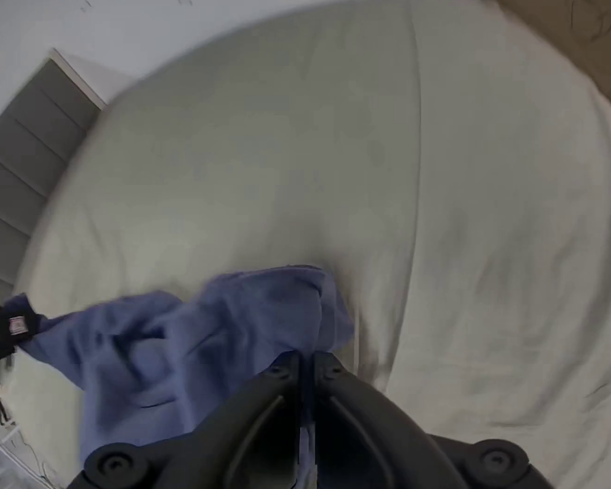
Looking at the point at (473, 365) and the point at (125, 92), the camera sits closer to the point at (473, 365).
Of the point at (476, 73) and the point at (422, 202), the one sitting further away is the point at (476, 73).
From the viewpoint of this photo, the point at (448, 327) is 0.174m away.
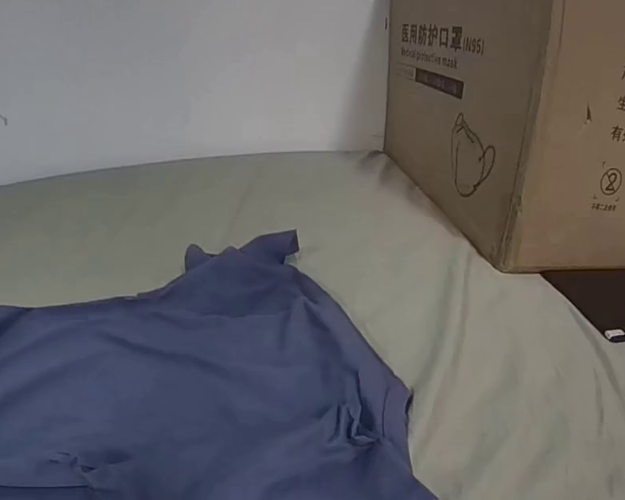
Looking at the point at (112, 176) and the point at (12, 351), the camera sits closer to the point at (12, 351).
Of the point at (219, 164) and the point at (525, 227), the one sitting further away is the point at (219, 164).
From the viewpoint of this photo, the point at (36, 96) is 0.912m away.
